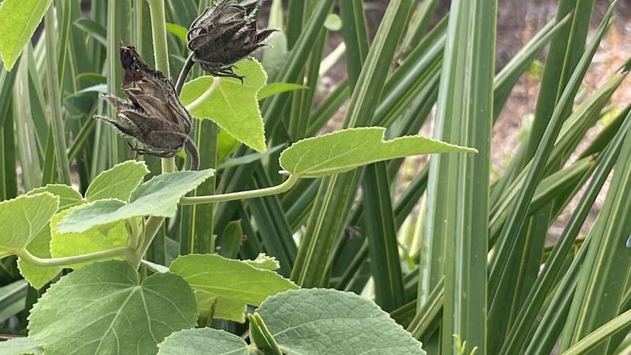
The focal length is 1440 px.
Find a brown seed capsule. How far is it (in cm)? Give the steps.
Pixel: (150, 110)
Edge pixels: (119, 47), (193, 162)
Size in the image = √((193 − 119)² + (162 − 47)²) = 137 px
Real size ≈ 4.2 cm
Distance = focal length × real size ÷ size in the image = 1440 × 4.2 ÷ 137 = 44.1 cm
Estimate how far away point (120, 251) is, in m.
0.43
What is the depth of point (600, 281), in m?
0.56
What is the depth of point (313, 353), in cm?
41.0
